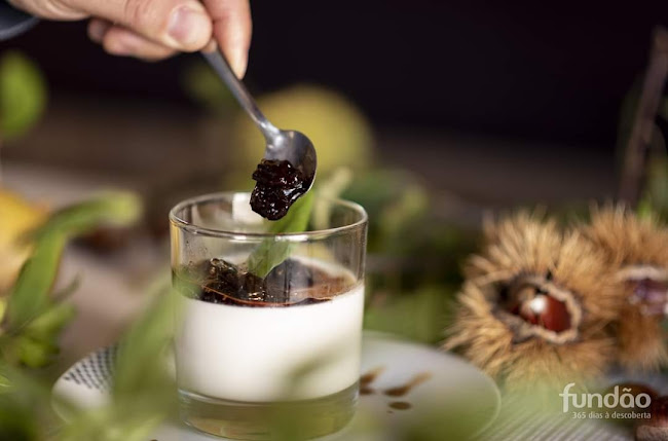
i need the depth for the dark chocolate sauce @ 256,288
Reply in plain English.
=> The scene depth at the dark chocolate sauce @ 256,288 is 0.459 m.
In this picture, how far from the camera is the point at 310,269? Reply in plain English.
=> The z-distance from the camera to the point at 310,269 is 0.464 m.
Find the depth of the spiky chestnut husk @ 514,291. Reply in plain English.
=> The photo places the spiky chestnut husk @ 514,291 at a depth of 0.520 m.
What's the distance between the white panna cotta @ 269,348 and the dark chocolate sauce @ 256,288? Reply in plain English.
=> The segment joining the white panna cotta @ 269,348 and the dark chocolate sauce @ 256,288 has a length of 0.024 m.
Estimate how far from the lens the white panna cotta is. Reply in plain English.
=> In camera coordinates, the white panna cotta has a depth of 0.462 m.
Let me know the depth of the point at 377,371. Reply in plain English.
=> Along the camera's viewing axis, the point at 377,371 is 0.523 m out.
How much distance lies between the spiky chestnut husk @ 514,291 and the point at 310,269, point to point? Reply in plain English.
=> In the real scene, the spiky chestnut husk @ 514,291 and the point at 310,269 are separated by 0.103 m, point to point.
